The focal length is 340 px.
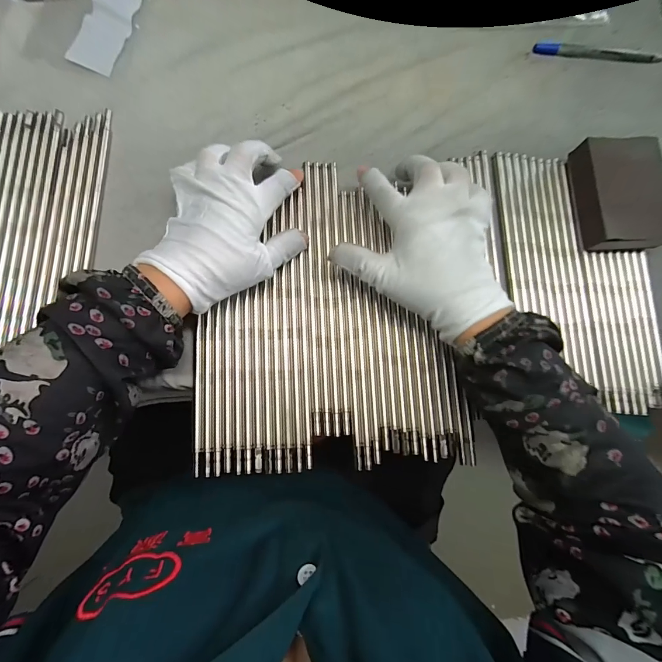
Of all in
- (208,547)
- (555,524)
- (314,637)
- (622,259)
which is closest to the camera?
(314,637)

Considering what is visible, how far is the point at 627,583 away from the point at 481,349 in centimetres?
13.7

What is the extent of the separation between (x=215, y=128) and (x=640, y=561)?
44.1 centimetres

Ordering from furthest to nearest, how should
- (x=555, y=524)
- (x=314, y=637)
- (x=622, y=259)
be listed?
(x=622, y=259) → (x=555, y=524) → (x=314, y=637)

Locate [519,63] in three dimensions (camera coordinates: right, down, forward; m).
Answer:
(0.193, -0.273, 0.356)

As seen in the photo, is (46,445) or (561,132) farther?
(561,132)

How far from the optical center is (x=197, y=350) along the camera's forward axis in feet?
0.911

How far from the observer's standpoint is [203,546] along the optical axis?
185 mm

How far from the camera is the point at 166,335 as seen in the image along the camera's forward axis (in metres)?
0.224

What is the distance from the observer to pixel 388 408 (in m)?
0.281

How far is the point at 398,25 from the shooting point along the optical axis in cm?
36.1

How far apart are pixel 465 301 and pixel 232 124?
0.894ft

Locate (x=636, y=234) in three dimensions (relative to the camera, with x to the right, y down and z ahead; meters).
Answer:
(0.269, -0.085, 0.301)

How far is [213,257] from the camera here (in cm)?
24.1

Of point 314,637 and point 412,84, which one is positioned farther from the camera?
point 412,84

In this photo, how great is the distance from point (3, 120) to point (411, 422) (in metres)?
0.444

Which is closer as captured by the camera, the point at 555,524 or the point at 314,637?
the point at 314,637

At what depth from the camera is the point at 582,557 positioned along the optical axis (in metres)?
0.185

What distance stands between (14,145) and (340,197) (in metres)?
0.300

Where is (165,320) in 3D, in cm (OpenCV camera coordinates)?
(-11.1, -0.6, 22.6)

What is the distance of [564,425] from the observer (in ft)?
0.671

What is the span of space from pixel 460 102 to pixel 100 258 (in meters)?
0.365

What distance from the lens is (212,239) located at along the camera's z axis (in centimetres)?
24.4
